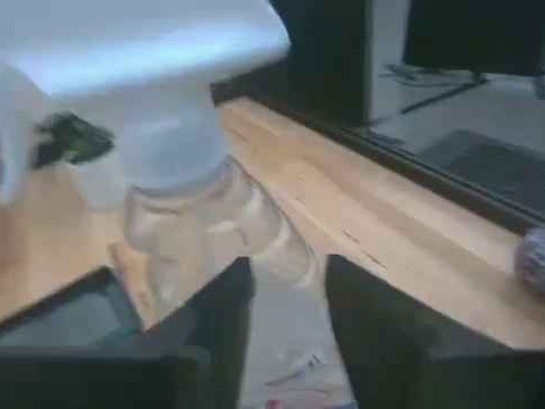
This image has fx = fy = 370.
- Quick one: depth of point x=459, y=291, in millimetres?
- 320 millimetres
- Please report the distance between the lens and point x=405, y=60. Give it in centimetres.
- 308.4 centimetres
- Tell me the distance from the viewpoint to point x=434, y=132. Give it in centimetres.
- 222.9 centimetres
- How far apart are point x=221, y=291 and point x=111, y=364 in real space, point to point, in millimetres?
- 45 millimetres
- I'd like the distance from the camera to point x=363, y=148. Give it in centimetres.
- 52.3 centimetres
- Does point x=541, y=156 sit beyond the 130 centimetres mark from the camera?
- no
